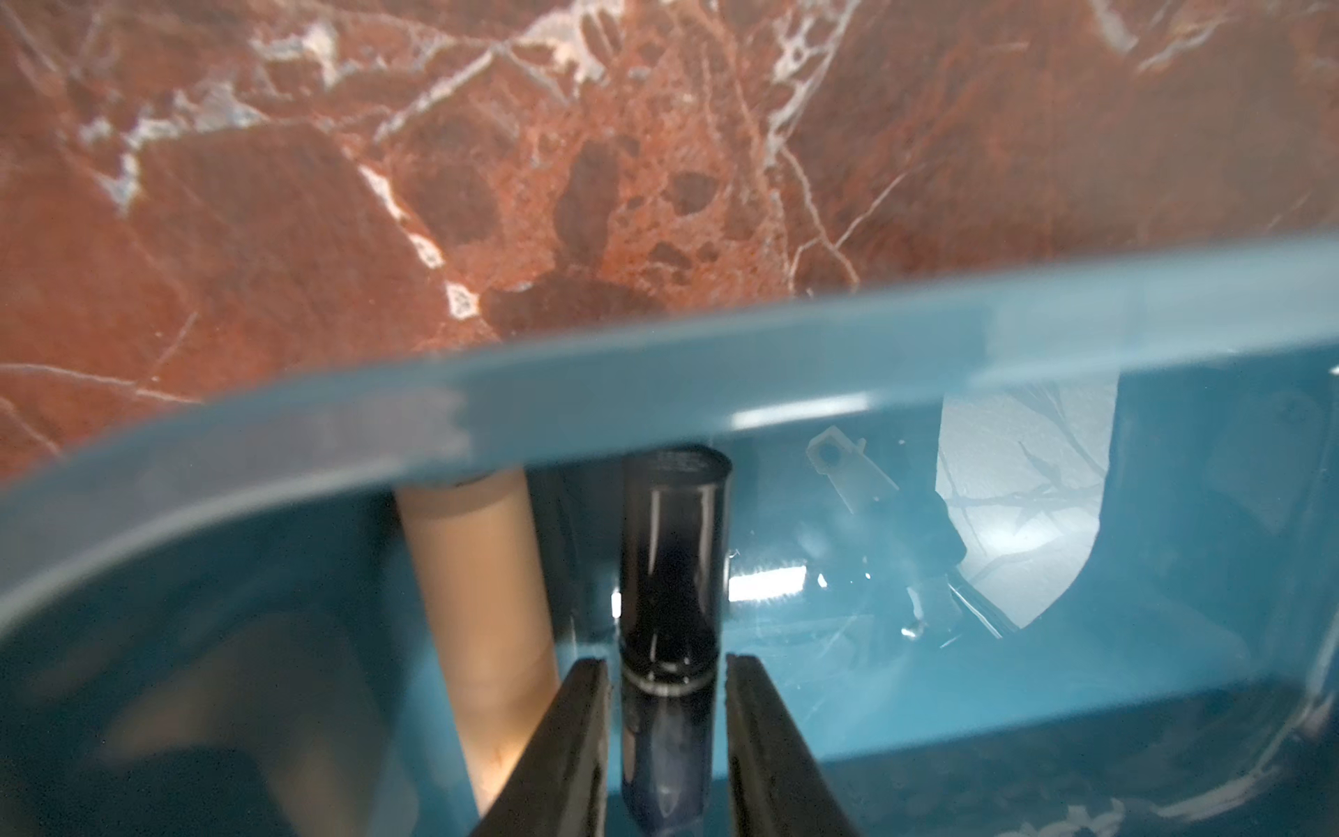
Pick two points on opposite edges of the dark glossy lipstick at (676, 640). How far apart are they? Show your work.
True span ≈ 1.8 cm
Edges: (619, 638), (719, 642)
Span in the image = √((719 - 619)² + (642 - 638)²) = 100 px
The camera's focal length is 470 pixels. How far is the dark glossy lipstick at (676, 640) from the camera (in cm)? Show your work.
Distance from the camera = focal length × true span / span in the image = 470 × 1.8 / 100 = 8.5 cm
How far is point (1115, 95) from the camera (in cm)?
8.4
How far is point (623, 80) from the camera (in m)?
0.08
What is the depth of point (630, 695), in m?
0.09
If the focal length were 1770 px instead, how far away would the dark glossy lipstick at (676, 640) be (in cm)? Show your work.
Distance from the camera = focal length × true span / span in the image = 1770 × 1.8 / 100 = 31.9 cm
